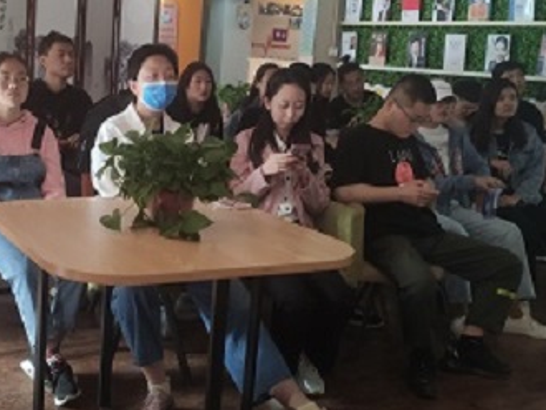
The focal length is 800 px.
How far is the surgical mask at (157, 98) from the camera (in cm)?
300.0
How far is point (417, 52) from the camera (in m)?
6.463
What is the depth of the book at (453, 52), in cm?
591.1
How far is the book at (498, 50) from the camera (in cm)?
581.4
